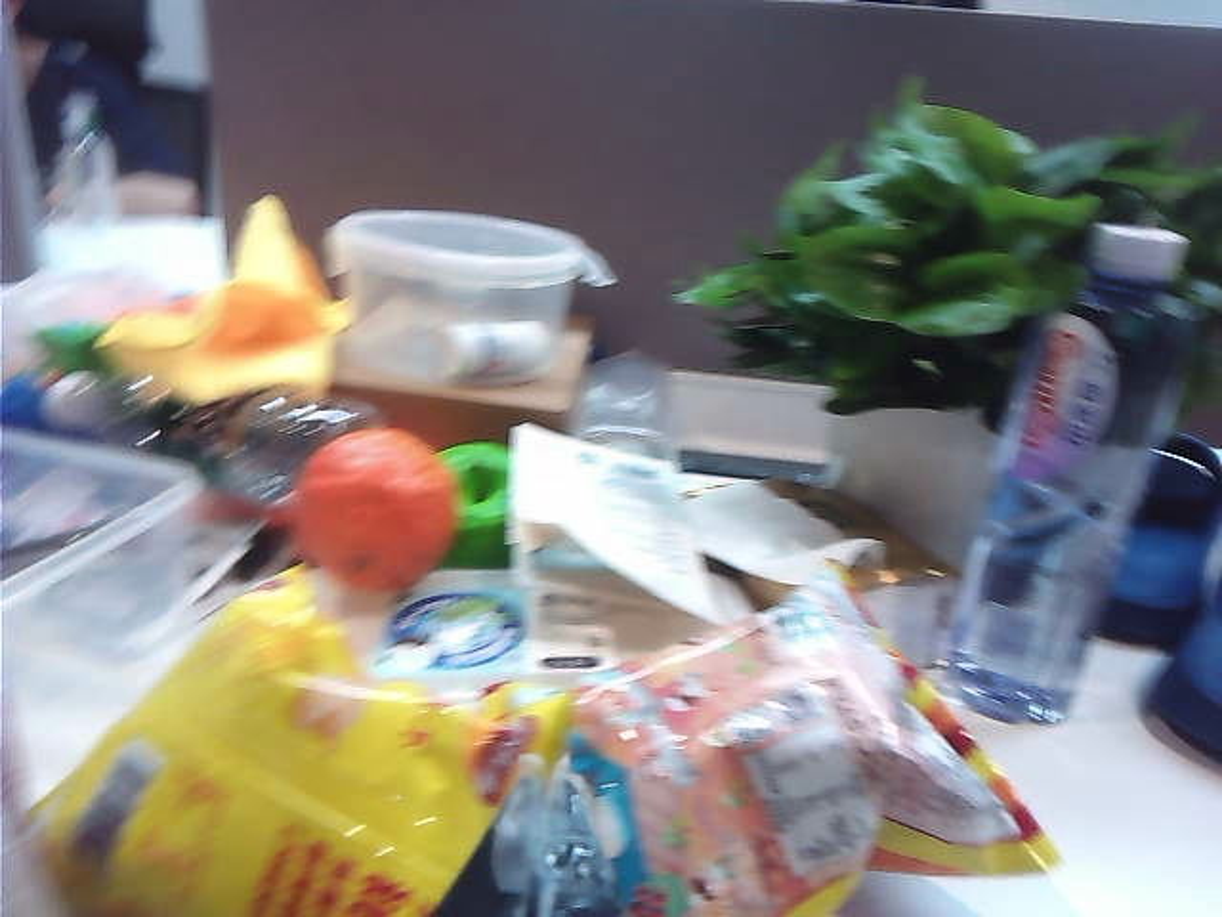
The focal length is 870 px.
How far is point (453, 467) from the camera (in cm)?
47.5
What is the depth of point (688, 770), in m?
0.278
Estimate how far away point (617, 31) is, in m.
0.677
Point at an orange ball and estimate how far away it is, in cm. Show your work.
Position in the image: (375, 497)
Opposite edges: (293, 511), (455, 511)
Apparent size = 455 - 293 = 162 px
Real size ≈ 7.2 cm
Distance = focal length · real size / apparent size = 870 · 7.2 / 162 = 38.7 cm
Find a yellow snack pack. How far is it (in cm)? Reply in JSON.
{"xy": [273, 782], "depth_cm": 25.2}
